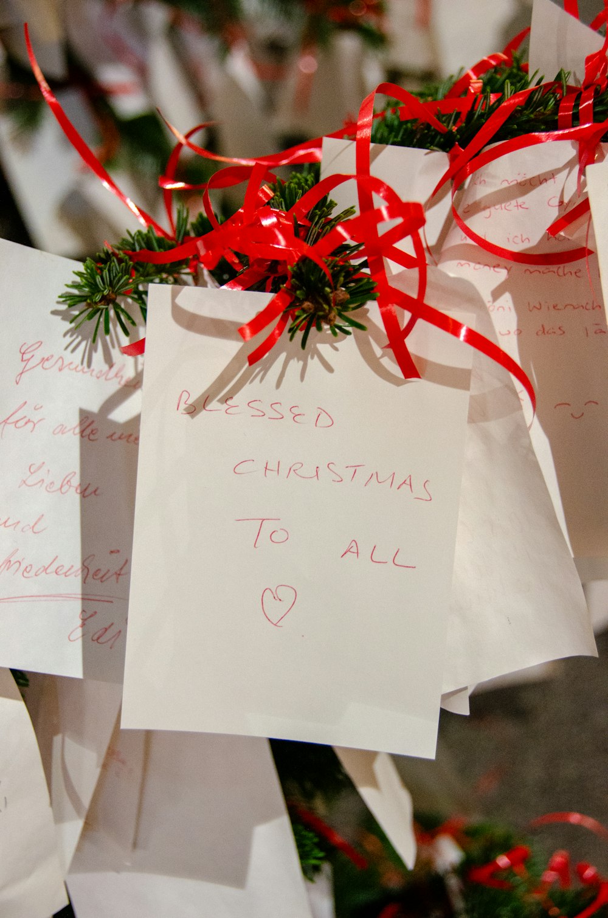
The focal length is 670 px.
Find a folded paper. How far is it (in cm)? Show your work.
Position in the image: (291, 532)
Edges: (266, 296), (302, 737)
Span in the image = sqrt((302 - 266)**2 + (737 - 296)**2) = 442 px
True span ~ 12.8 cm
Depth = focal length * true span / span in the image = 670 * 12.8 / 442 = 19.4 cm
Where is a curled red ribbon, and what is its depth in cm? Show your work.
Position in the image: (283, 239)
Edges: (44, 96), (532, 390)
Span in the image = sqrt((532 - 44)**2 + (390 - 96)**2) = 570 px
True span ~ 16.7 cm
Depth = focal length * true span / span in the image = 670 * 16.7 / 570 = 19.6 cm
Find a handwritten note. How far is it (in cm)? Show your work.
Position in the image: (492, 475)
Edges: (414, 149), (529, 664)
Span in the image = sqrt((529 - 414)**2 + (664 - 149)**2) = 528 px
True span ~ 16.6 cm
Depth = focal length * true span / span in the image = 670 * 16.6 / 528 = 21.1 cm
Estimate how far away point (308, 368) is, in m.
0.198
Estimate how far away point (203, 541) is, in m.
0.195
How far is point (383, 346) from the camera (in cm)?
19.8
